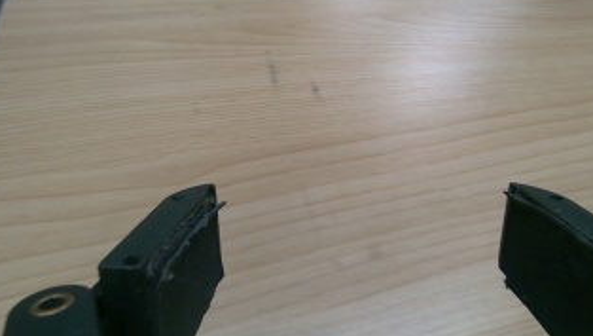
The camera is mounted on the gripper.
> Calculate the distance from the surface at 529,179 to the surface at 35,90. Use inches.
The real-world distance between the surface at 529,179 and the surface at 35,90 is approximately 9.9 in.
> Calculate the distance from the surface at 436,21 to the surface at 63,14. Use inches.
The real-world distance between the surface at 436,21 and the surface at 63,14 is approximately 9.4 in.
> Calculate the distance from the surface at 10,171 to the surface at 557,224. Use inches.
The real-world distance between the surface at 10,171 and the surface at 557,224 is approximately 8.1 in.
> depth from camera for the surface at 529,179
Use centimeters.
The surface at 529,179 lies at roughly 18.9 cm from the camera.
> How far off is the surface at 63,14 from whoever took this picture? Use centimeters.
The surface at 63,14 has a depth from the camera of 26.4 cm.
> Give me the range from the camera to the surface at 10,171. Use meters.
The range from the camera to the surface at 10,171 is 0.185 m.
